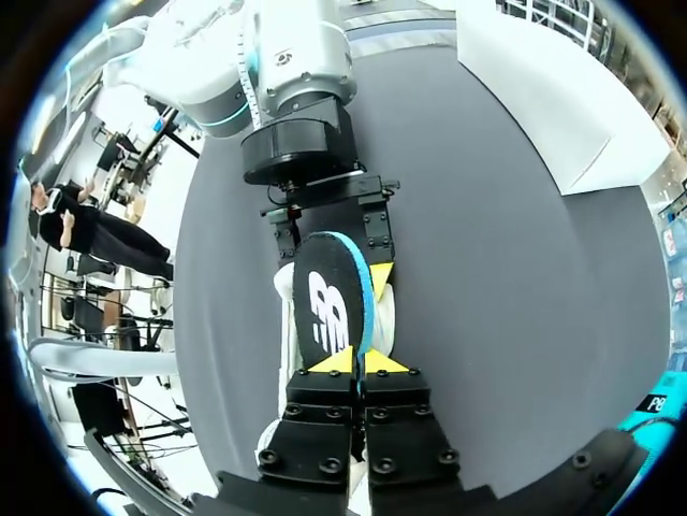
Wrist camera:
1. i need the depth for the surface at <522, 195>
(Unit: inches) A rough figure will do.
Maybe 9in.
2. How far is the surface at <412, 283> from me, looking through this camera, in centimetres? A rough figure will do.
It's roughly 23cm from the lens.
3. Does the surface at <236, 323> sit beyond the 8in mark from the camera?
yes
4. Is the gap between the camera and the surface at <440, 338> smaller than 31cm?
yes
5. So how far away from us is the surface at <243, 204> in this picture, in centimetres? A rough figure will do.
33cm or so.
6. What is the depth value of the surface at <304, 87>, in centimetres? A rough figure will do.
It's roughly 14cm from the lens.
